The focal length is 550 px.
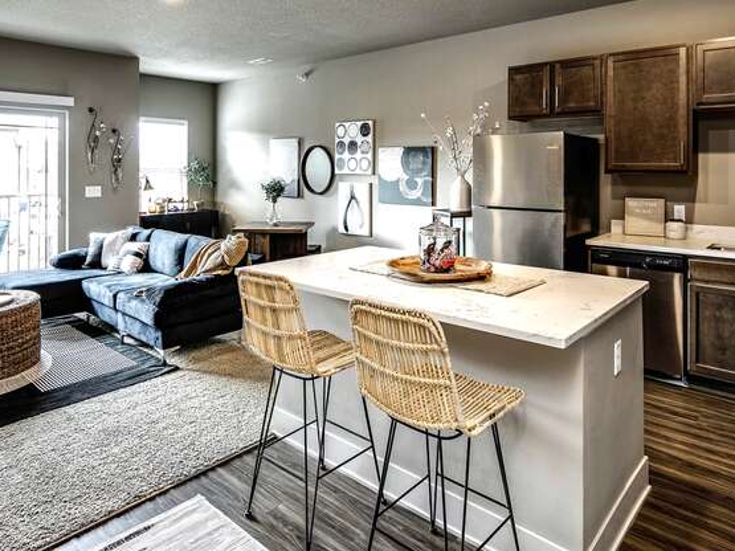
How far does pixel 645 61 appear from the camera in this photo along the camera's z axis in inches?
150

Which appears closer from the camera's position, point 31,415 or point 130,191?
point 31,415

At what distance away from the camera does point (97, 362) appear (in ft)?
14.2

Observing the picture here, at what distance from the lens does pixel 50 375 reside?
4.03 metres

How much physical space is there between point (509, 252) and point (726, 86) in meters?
1.80

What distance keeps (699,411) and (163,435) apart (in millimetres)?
3186

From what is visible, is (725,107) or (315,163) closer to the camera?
(725,107)

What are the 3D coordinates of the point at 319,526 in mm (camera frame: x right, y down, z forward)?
(-194, 1032, 2272)

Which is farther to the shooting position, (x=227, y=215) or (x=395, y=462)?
(x=227, y=215)

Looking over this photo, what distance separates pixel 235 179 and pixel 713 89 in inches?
247

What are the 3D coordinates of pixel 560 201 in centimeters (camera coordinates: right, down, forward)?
(142, -54, 398)

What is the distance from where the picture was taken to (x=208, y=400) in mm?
3585

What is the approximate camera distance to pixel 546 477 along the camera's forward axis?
194 cm

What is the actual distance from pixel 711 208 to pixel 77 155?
6.36m

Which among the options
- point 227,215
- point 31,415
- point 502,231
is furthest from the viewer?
point 227,215

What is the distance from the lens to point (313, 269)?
8.85 ft

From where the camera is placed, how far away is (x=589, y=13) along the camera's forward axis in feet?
14.4

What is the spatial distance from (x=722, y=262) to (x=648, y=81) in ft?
4.52

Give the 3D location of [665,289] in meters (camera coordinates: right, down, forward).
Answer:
(2.01, 0.09, 3.65)

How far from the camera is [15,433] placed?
316 cm

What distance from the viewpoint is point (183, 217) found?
25.1 feet

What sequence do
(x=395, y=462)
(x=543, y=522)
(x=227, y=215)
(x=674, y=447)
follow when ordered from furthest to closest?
(x=227, y=215)
(x=674, y=447)
(x=395, y=462)
(x=543, y=522)

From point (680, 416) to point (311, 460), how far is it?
2205 mm
